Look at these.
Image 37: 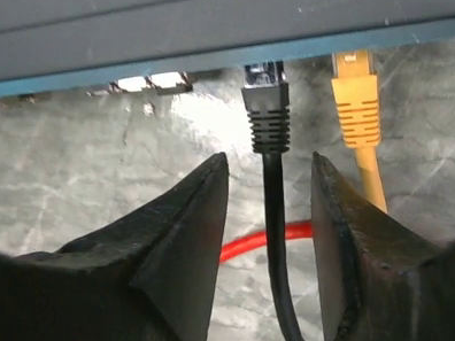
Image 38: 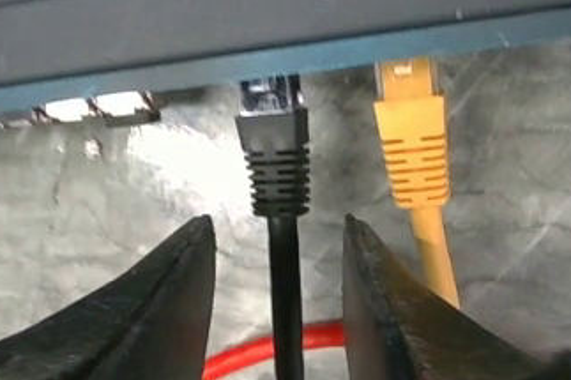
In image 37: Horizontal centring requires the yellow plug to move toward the left.
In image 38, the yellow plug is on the right.
